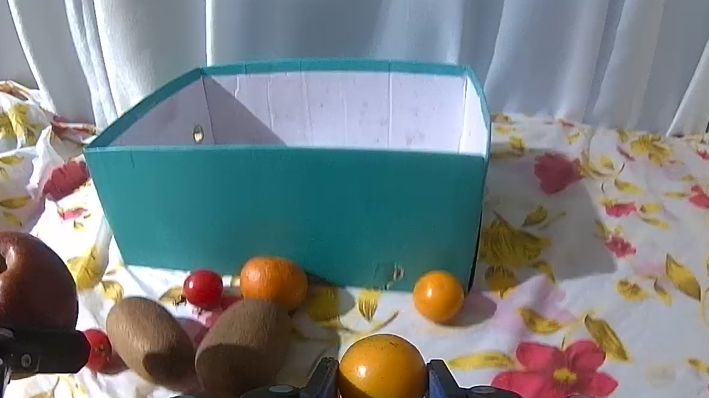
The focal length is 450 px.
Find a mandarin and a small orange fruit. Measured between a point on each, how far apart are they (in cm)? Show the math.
Mandarin: pixel (274, 282), depth: about 27.3 cm
Small orange fruit: pixel (438, 297), depth: about 27.7 cm
Offset in the image plane: about 10.2 cm
Depth offset = 27.7 - 27.3 = 0.4 cm
Straight-line distance = sqrt(offset in the image plane^2 + depth offset^2) = sqrt(10.2^2 + 0.4^2) = 10.2 cm
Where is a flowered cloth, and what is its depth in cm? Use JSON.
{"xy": [645, 314], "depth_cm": 29.1}
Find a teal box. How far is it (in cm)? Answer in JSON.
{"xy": [291, 212], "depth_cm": 27.7}
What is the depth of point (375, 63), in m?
0.40
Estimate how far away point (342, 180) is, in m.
0.26
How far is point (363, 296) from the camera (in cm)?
31.0
